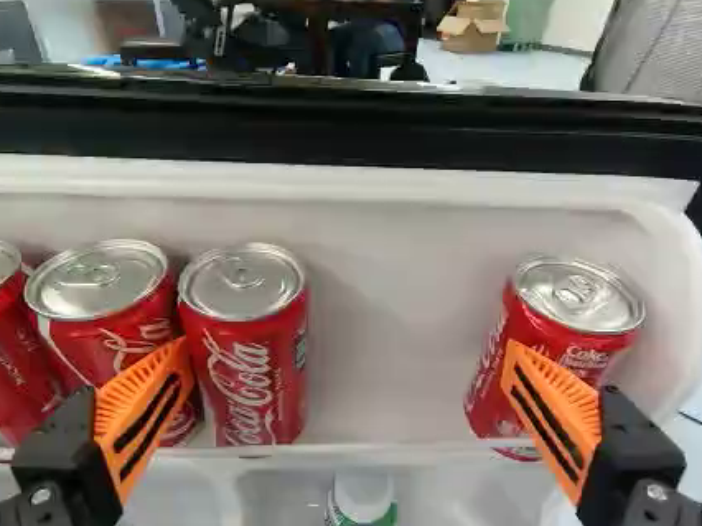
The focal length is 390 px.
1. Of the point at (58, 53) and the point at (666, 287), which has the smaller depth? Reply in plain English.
Comparing the point at (58, 53) with the point at (666, 287), the nearer to the camera is the point at (666, 287).
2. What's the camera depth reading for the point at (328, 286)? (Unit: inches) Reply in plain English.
The point at (328, 286) sits 8.3 in from the camera.
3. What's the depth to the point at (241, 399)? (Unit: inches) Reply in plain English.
From the viewpoint of this photo, the point at (241, 399) is 7.0 in away.
